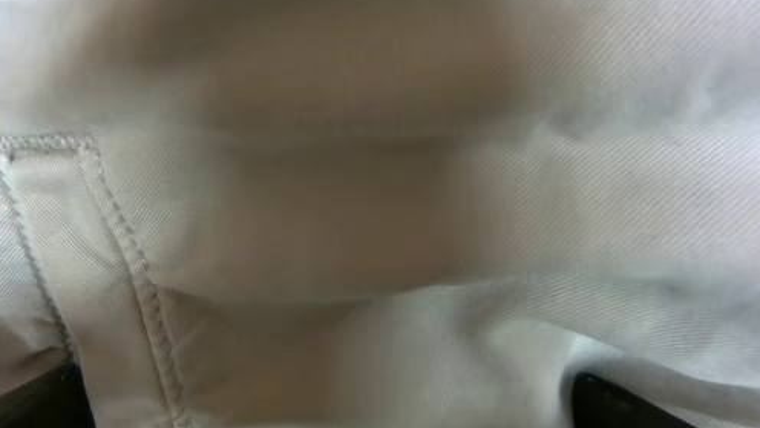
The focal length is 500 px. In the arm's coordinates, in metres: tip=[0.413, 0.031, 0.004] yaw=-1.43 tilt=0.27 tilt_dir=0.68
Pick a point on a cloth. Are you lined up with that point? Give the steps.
Cloth: pixel (350, 184)
Going straight down, the gripper lands at: (327, 394)
Gap right in the image ≈ 0.004 m
Gap up in the image ≈ 0.041 m
Image right, in the arm's axes = (cos(yaw), sin(yaw)) = (cos(-1.43), sin(-1.43)) = (0.140, -0.990)
Image up, in the arm's axes = (-sin(yaw), cos(yaw)) = (0.990, 0.140)
Move = gap right × image right + gap up × image up = 0.004 × (0.140, -0.990) + 0.041 × (0.990, 0.140) = (0.041, 0.002) m
New position = tip + move = (0.413, 0.031) + (0.041, 0.002) = (0.454, 0.033) m
Length of the move = √(0.041² + 0.002²) = 0.041 m
Lined up (within 0.02 m)? 0.041 ≥ 0.02, so no
